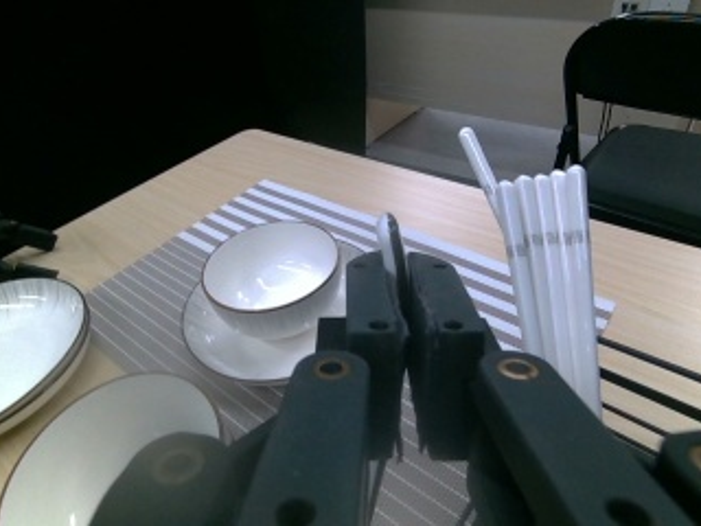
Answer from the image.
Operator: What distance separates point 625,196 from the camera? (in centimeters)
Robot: 92.5 cm
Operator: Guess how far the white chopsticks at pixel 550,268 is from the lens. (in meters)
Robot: 0.210 m
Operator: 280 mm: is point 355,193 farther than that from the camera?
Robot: yes
